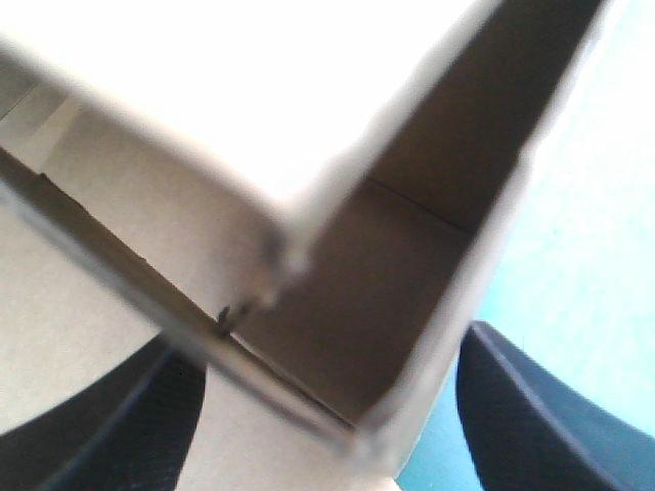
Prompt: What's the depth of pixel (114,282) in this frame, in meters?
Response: 0.247 m.

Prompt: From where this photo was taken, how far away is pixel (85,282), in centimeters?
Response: 24.9 cm.

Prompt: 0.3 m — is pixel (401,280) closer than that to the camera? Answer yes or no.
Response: Yes.

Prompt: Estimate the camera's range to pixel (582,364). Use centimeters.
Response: 20.9 cm.

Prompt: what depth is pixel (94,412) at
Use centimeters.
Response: 7.8 cm.

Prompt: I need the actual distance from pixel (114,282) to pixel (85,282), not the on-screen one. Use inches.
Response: 0.6 in.

